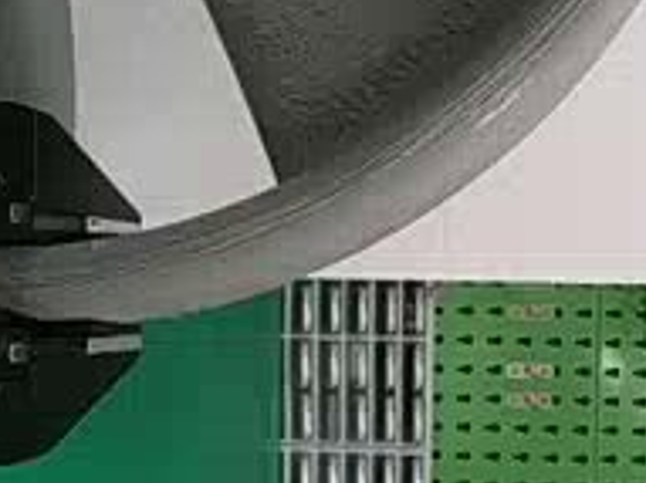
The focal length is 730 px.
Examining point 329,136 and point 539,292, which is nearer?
point 329,136

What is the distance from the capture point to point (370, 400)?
1.08 metres

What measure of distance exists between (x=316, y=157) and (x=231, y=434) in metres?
0.78

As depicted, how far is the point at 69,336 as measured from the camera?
0.14m

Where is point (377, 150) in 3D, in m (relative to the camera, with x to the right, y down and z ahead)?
(0.009, -0.015, 0.120)

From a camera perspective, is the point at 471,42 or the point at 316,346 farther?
the point at 316,346

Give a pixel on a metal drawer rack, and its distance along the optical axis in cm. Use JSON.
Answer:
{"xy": [356, 464], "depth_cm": 107.4}

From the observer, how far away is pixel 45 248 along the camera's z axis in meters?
0.13

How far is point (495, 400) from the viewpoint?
119.4 cm

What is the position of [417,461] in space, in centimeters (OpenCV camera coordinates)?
(14.1, 32.7, 106.1)

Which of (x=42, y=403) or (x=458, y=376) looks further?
(x=458, y=376)

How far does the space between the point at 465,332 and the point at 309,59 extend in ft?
3.62

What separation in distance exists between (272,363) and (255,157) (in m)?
0.72

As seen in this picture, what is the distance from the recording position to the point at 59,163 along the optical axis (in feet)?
0.43

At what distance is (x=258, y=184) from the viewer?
370 mm

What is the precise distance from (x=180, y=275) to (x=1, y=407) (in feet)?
0.12

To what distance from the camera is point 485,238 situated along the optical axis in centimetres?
34.9

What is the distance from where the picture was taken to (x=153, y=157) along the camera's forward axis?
0.38 m
